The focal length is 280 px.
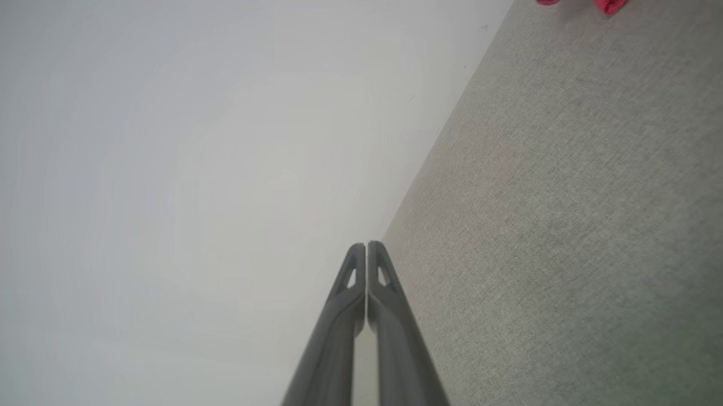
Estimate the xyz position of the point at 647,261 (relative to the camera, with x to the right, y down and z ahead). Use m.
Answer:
(0.125, 0.026, 0.116)

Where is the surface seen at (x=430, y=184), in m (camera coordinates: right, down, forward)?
(0.085, -0.023, 0.342)

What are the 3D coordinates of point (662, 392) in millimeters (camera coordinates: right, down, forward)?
(119, 74, 101)

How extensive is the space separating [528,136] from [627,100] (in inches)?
2.59

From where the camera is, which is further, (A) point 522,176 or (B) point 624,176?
(A) point 522,176

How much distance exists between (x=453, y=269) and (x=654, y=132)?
159 mm

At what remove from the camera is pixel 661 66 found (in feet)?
0.422

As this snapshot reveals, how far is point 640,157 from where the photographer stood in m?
0.128

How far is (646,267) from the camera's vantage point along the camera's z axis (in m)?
0.116

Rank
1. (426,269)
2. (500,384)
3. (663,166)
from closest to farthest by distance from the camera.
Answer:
(663,166) < (500,384) < (426,269)

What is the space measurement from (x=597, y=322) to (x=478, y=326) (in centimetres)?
8.0

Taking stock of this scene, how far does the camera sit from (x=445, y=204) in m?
0.289

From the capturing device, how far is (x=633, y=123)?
13.5 centimetres

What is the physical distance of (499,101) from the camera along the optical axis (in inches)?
10.10

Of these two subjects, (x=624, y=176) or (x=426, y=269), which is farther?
(x=426, y=269)

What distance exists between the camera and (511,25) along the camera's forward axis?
282mm

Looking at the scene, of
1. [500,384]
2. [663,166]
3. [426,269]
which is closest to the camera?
[663,166]

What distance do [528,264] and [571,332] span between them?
1.69 inches

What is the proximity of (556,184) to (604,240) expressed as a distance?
0.045 metres

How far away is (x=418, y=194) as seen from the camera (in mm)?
369

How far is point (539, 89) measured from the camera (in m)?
0.208

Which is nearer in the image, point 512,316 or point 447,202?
point 512,316

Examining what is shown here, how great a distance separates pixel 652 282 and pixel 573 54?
0.158 metres
